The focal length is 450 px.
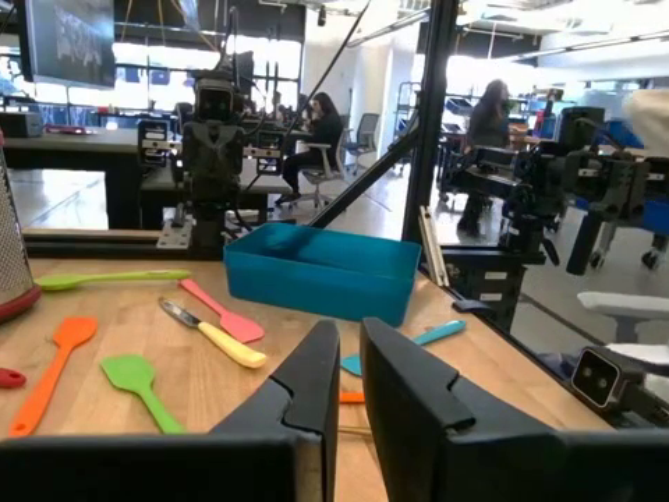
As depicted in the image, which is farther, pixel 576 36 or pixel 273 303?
pixel 576 36

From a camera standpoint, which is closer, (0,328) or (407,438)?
(407,438)

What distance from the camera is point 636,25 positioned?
4692 mm

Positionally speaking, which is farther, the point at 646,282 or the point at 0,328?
the point at 646,282

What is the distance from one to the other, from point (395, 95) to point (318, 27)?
1115 mm

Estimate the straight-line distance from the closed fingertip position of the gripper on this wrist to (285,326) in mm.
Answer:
435

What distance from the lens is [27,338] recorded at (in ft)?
1.412

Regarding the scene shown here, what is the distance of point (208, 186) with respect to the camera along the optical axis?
2.341 feet

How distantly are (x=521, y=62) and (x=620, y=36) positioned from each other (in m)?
0.905

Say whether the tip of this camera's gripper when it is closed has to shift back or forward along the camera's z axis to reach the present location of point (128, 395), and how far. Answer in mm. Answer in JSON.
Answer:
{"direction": "forward", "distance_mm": 262}

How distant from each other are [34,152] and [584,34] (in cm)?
540.9

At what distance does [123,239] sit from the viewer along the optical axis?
79.1 centimetres

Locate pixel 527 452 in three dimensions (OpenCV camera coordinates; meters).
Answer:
(0.017, 0.018, 0.041)

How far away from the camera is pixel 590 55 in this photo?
15.922 ft

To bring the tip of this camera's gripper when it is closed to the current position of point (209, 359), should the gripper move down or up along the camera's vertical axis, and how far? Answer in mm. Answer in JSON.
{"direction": "down", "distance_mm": 87}

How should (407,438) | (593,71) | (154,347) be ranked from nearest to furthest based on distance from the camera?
(407,438) < (154,347) < (593,71)

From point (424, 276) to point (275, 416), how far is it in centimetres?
73.1

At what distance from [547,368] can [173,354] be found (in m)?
0.393

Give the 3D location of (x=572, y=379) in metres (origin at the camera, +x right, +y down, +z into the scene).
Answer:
(0.234, 0.128, 0.460)

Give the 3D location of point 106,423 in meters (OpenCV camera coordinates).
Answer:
(-0.178, 0.134, 0.336)

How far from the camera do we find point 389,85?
16.582ft

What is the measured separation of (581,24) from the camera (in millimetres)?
4792

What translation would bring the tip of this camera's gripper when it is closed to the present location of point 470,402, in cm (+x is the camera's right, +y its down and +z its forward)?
(1.8, 0.2, -4.3)

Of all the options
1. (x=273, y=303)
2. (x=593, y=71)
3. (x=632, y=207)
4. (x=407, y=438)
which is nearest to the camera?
(x=407, y=438)

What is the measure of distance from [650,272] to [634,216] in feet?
11.542

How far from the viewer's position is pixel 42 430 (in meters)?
0.321

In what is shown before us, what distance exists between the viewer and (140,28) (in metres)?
4.034
